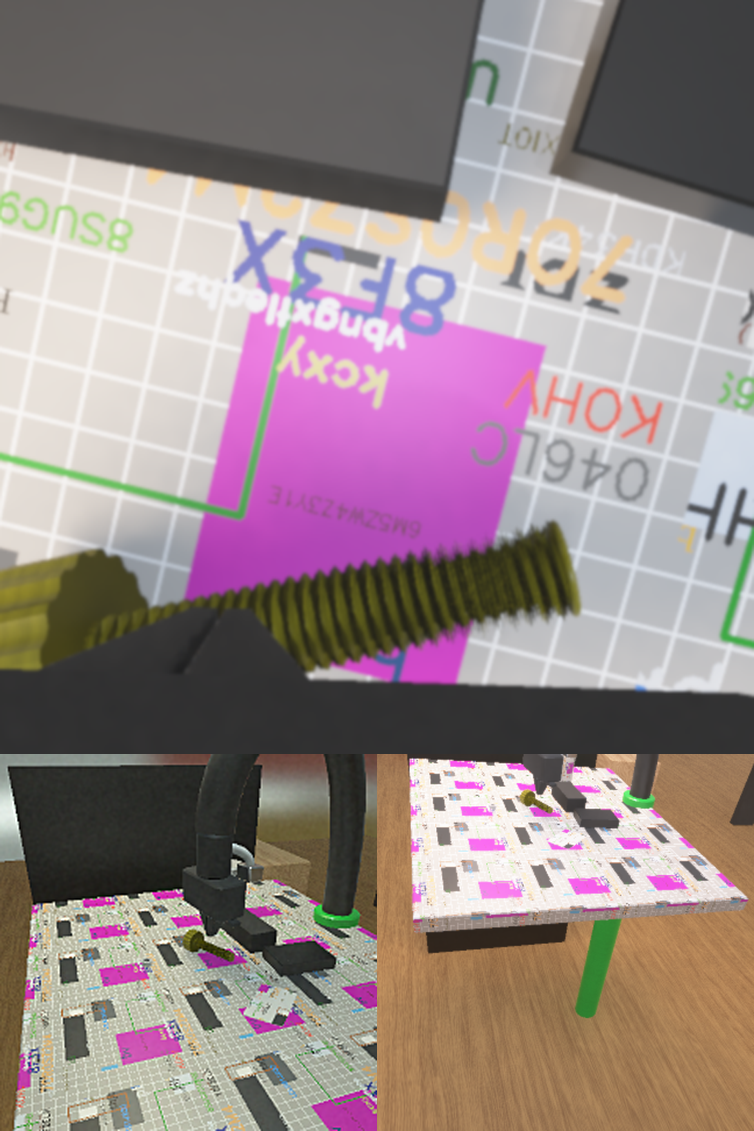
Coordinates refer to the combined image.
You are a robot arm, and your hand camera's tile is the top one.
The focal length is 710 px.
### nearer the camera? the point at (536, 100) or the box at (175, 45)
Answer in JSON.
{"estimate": "box at (175, 45)"}

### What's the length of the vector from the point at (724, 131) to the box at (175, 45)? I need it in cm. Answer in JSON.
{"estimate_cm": 8.0}

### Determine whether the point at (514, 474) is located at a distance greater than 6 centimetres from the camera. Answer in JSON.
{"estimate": true}

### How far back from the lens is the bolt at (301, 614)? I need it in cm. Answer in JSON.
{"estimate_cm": 11.2}

